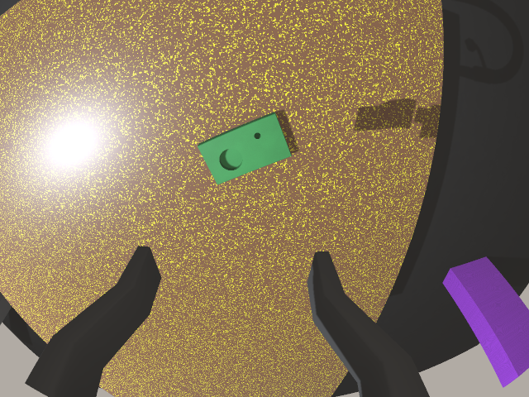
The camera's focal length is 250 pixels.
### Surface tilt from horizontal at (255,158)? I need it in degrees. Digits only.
0

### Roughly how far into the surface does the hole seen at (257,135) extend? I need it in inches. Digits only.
0.3

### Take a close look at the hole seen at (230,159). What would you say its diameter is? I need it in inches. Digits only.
0.9

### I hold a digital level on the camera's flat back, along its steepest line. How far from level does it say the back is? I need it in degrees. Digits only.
29

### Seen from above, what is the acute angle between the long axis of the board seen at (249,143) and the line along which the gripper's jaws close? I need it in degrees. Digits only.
23

